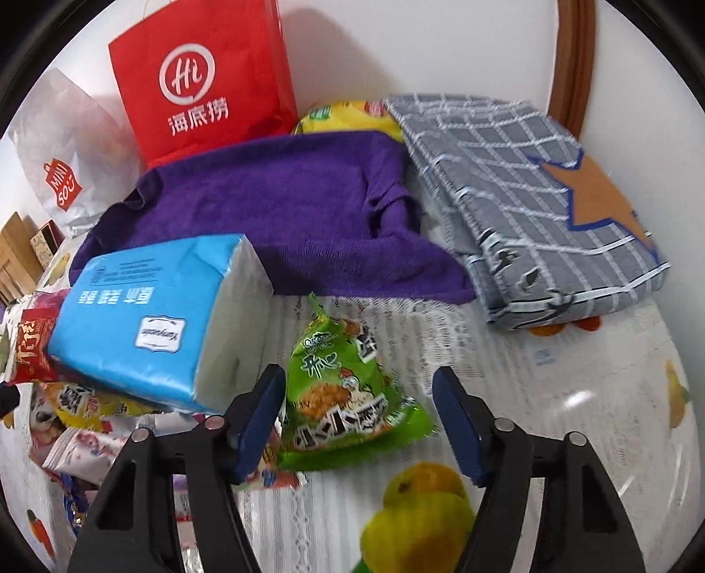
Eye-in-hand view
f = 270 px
How much distance lies between the spot at (352, 318) and the spot at (398, 311), point to point in inches?
Answer: 1.1 inches
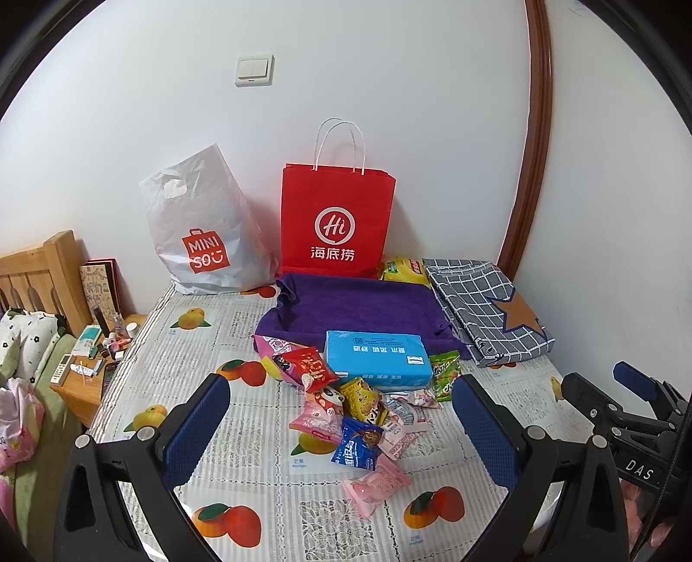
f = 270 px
How much distance lies between the spot at (202, 432) and the spot at (344, 416), point to point in inches?
Answer: 11.7 inches
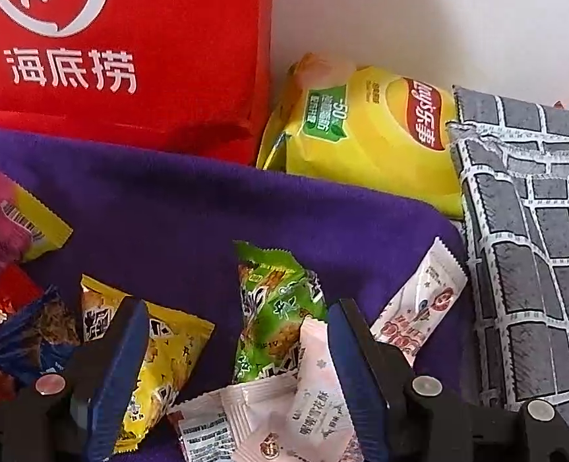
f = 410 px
How much distance lies between the spot at (234, 360) and the spot at (302, 165), point to point in inches?
Answer: 4.8 inches
